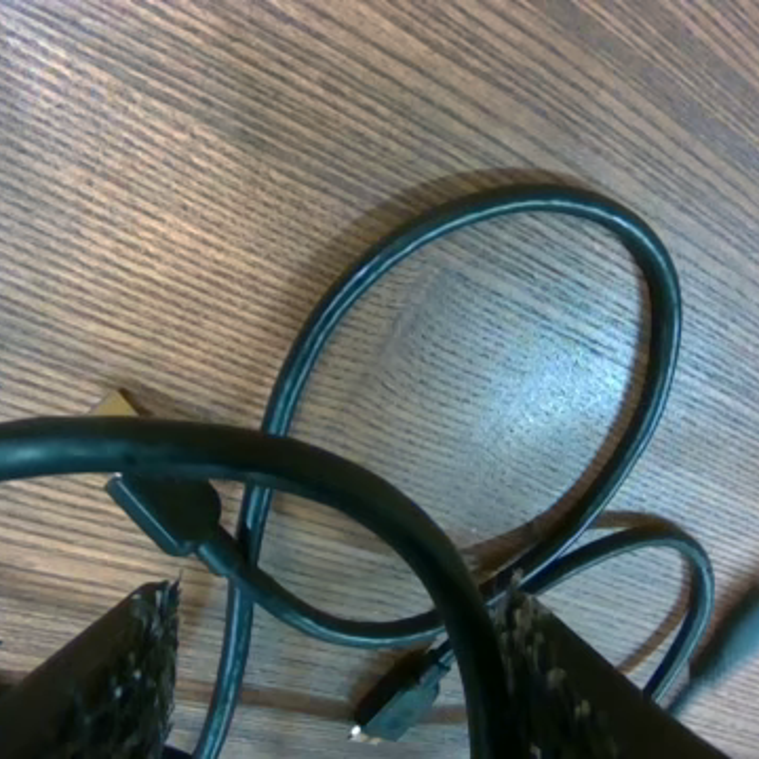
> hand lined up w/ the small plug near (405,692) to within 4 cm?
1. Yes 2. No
2.
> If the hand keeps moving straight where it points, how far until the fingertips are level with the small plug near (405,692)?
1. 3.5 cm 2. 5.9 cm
2.
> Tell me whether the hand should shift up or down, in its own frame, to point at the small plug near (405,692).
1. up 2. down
2.
